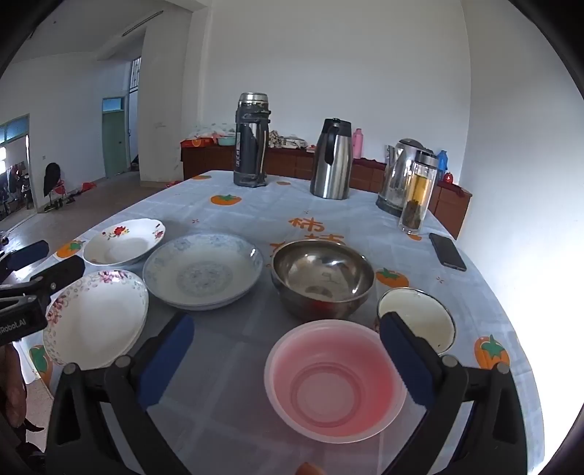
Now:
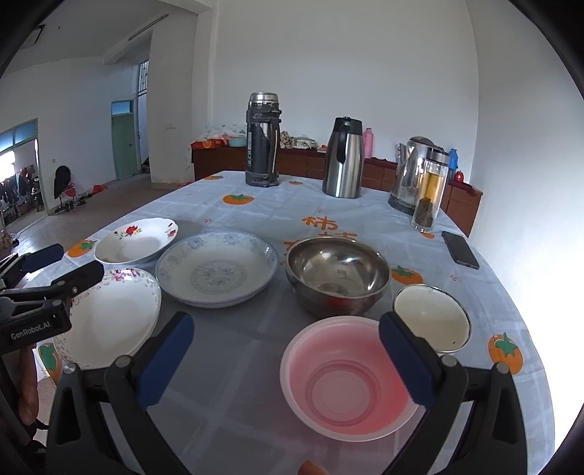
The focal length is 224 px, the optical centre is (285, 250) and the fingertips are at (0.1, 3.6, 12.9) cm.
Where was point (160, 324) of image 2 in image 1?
[152, 325]
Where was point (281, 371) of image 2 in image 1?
[266, 374]
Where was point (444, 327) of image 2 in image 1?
[428, 330]
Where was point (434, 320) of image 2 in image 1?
[418, 323]
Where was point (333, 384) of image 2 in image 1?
[317, 387]
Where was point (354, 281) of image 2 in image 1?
[339, 284]
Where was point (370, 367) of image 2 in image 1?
[354, 369]
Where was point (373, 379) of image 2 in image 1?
[358, 381]
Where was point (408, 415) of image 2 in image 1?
[392, 417]
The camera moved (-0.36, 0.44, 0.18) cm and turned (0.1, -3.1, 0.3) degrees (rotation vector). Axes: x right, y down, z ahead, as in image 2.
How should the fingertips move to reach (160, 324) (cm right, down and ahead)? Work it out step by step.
In image 1: (152, 325)
Lens distortion: too large to triangulate
Depth by eye ≈ 22.6 cm
Right of the camera ≈ -14.9 cm
Down from the camera ≈ 8.8 cm
Offset = (right, down, depth) − fingertips = (-14.9, 8.8, 22.6) − (0.1, 3.6, 12.9) = (-15.0, 5.2, 9.7) cm
Between the fingers? no
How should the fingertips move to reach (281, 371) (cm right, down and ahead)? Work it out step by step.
In image 1: (266, 374)
Lens distortion: too large to triangulate
Depth by eye ≈ 14.5 cm
Right of the camera ≈ -0.3 cm
Down from the camera ≈ 8.8 cm
Offset = (right, down, depth) − fingertips = (-0.3, 8.8, 14.5) − (0.1, 3.6, 12.9) = (-0.4, 5.2, 1.6) cm
Between the fingers? no
